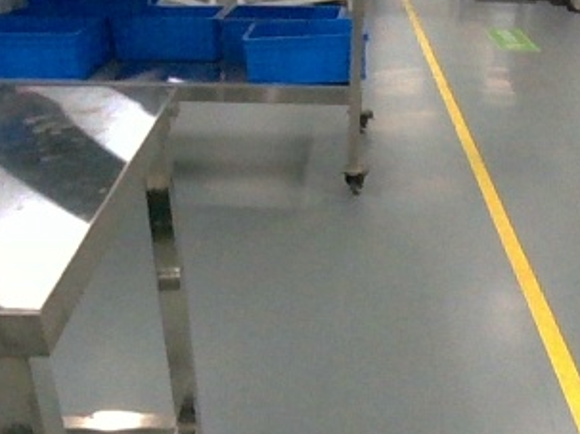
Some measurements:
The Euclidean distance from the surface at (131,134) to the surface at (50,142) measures 0.090 m.
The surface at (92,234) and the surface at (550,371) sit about 1.414 m from each other.
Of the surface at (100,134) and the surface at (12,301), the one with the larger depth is the surface at (100,134).
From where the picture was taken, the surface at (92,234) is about 0.685 m away.
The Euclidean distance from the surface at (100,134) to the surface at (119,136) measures 0.026 m.
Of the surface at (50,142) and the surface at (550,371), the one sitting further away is the surface at (550,371).
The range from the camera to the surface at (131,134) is 0.931 m.
